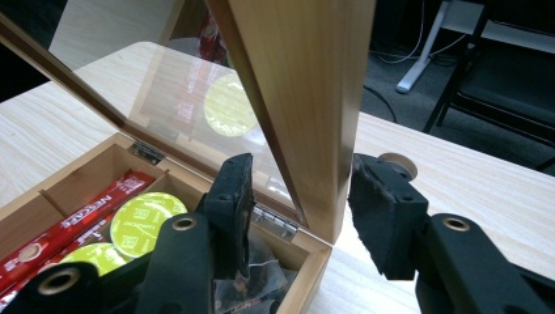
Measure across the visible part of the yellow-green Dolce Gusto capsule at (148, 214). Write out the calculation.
Actual size ≈ 5.2 cm
Edges: (118, 249), (167, 193)
Size in pixels = √((167 - 118)² + (249 - 193)²) = 74 px
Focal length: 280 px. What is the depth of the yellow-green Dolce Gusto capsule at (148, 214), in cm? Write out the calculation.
Distance from the camera = focal length · actual size / size in pixels = 280 · 5.2 / 74 = 19.7 cm
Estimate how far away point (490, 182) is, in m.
0.34
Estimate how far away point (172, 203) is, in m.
0.22
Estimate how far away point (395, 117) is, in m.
1.44
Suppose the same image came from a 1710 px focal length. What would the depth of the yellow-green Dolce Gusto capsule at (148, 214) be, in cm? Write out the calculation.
Distance from the camera = focal length · actual size / size in pixels = 1710 · 5.2 / 74 = 120.2 cm
